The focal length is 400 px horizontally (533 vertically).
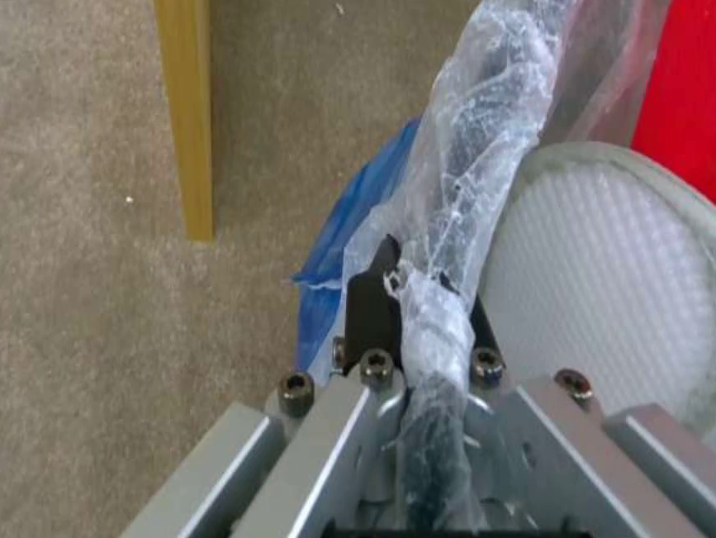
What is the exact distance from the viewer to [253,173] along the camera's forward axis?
44.4 centimetres

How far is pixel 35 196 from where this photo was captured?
0.377m

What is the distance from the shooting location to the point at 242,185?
436 millimetres

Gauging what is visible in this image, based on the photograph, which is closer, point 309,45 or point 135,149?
point 135,149

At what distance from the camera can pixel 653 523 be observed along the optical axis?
0.183ft

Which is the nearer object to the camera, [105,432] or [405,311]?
[405,311]

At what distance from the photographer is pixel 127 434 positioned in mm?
331

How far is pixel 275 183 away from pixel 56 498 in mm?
282

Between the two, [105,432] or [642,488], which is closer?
[642,488]

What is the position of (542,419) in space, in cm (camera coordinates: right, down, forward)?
(3.5, 2.1, 7.5)

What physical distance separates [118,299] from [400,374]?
350 mm

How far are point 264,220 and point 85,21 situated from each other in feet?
0.877

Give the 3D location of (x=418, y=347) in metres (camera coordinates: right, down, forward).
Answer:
(0.015, 0.015, 0.101)

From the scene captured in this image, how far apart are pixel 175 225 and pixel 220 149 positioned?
0.083 m

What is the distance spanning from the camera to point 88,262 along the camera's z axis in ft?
1.212

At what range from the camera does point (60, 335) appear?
13.50 inches

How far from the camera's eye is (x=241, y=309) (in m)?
0.391

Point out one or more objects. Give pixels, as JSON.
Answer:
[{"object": "white slipper", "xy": [608, 284]}]
